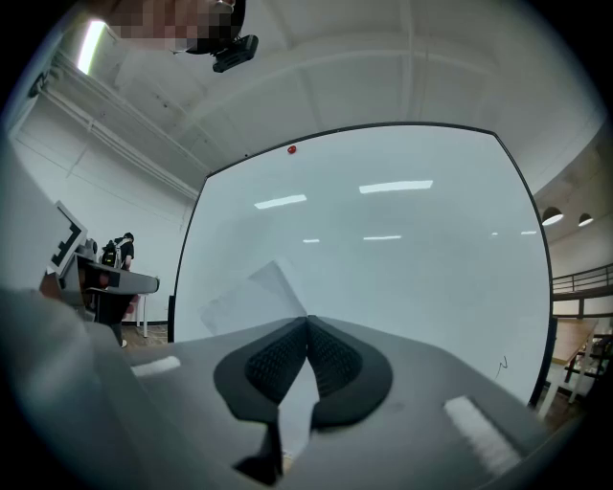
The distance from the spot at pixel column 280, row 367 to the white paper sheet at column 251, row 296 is 26.0 centimeters.
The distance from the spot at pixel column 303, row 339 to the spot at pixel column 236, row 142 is 333.8 centimeters.
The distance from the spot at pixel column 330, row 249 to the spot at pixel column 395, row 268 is 12.1 centimeters.
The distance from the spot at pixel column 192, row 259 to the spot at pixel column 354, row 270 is 52.5 centimeters.
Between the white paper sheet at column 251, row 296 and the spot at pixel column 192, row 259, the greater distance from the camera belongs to the spot at pixel column 192, row 259.
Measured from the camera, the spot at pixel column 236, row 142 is 233.3 centimeters away.
